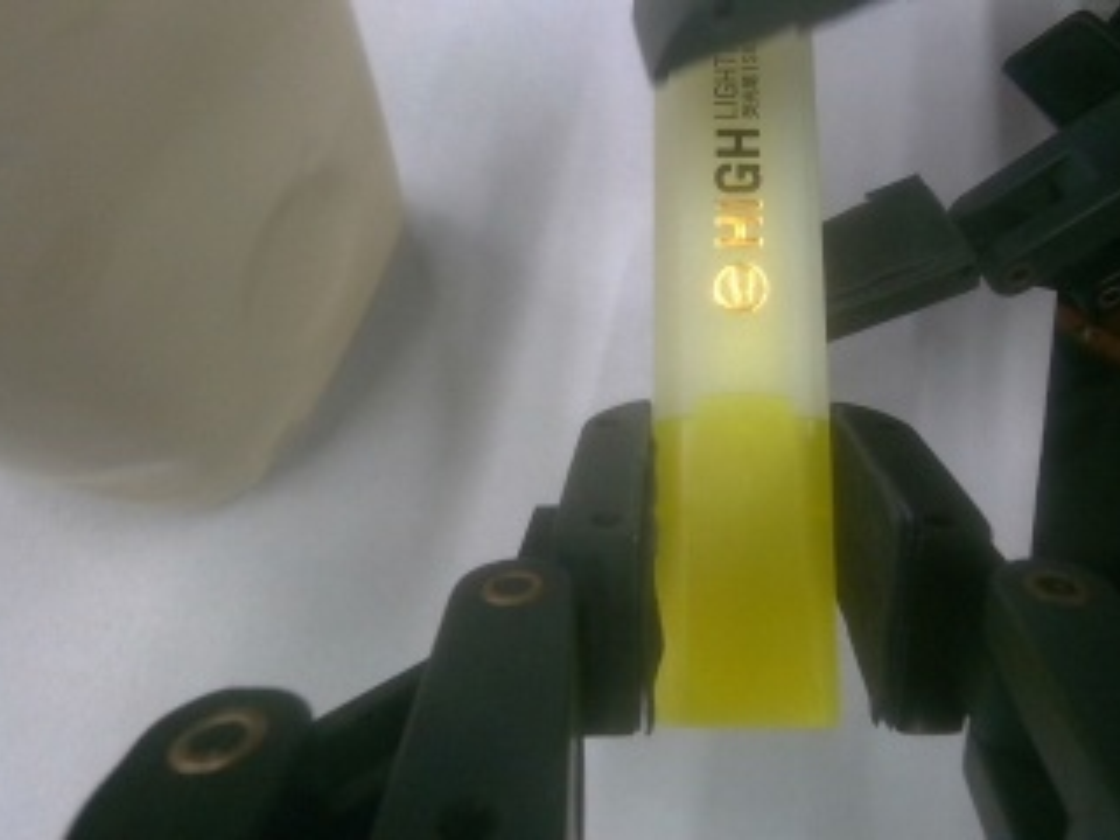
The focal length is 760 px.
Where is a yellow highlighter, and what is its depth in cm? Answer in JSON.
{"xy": [747, 673], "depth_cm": 8.1}
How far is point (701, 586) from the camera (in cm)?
8.3
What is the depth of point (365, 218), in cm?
13.3
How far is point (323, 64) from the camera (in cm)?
10.2
